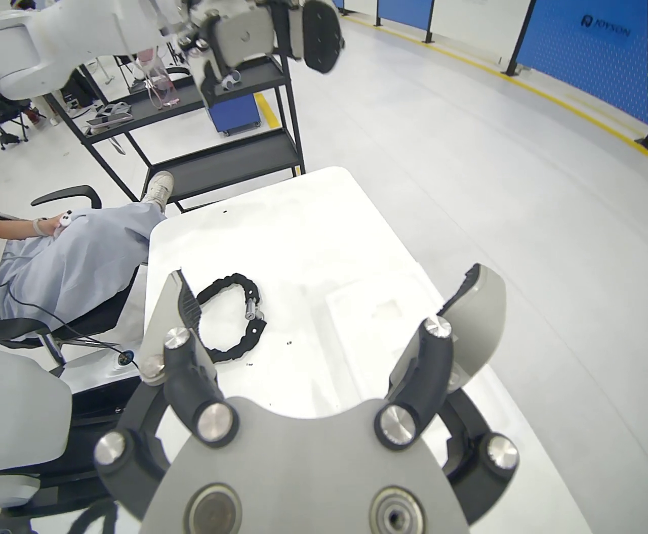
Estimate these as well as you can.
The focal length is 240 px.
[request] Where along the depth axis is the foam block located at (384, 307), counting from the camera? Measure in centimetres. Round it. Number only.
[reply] 45
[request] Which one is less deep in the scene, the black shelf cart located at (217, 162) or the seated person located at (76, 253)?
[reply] seated person
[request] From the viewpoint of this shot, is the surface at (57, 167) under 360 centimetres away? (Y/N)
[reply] Y
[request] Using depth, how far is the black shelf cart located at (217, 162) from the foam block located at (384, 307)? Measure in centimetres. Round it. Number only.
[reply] 112
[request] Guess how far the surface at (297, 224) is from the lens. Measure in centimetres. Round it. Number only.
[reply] 63
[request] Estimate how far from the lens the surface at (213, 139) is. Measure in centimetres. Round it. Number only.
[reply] 217
